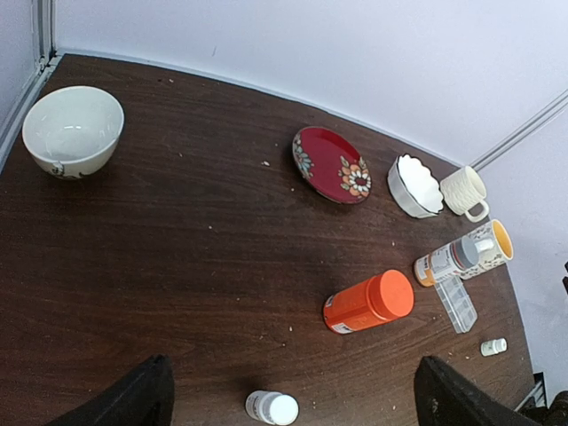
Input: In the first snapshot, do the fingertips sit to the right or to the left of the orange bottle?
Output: left
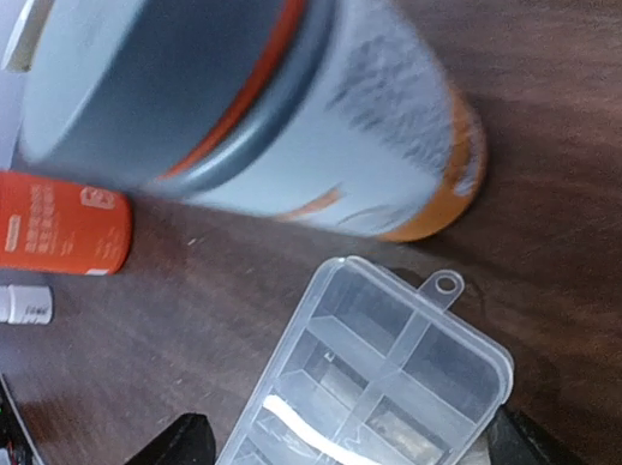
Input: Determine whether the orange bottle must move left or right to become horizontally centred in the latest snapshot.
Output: right
